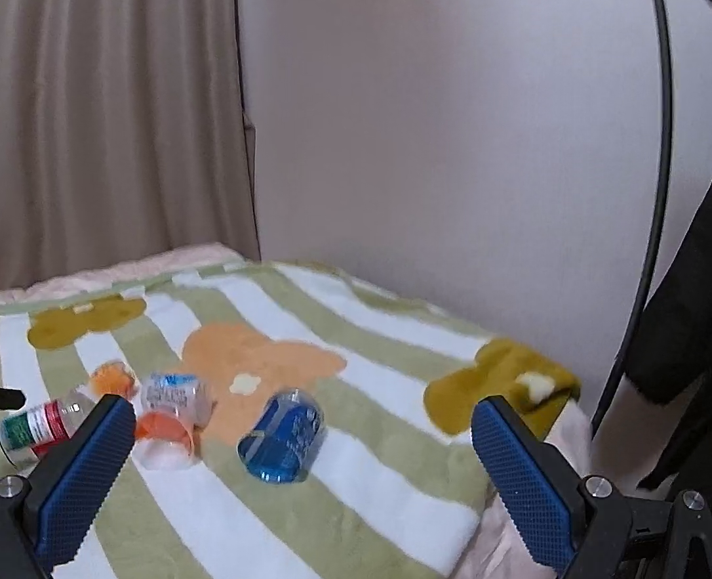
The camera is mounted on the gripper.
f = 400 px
At what distance from the camera does the spot at pixel (340, 394) appear?
1: 70 cm 2: 34 cm 3: 24 cm 4: 49 cm
-> 4
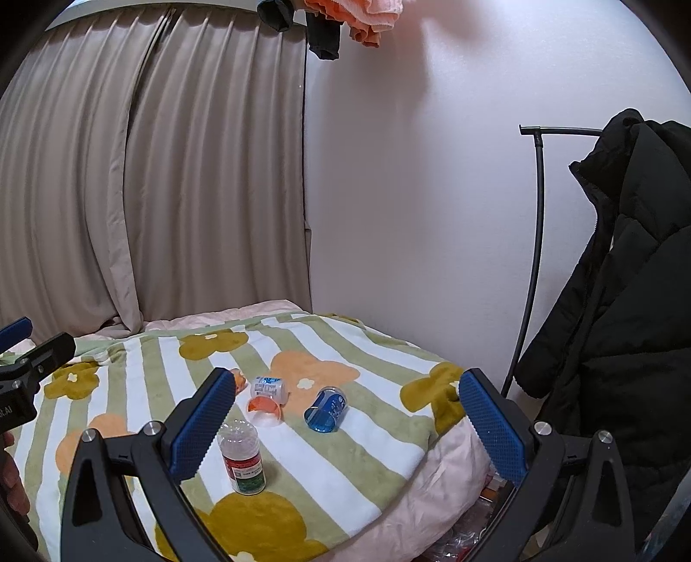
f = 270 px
At what distance from the camera does the spot at pixel (147, 432) appear?
1: 6 cm 2: 61 cm 3: 13 cm 4: 28 cm
-> 1
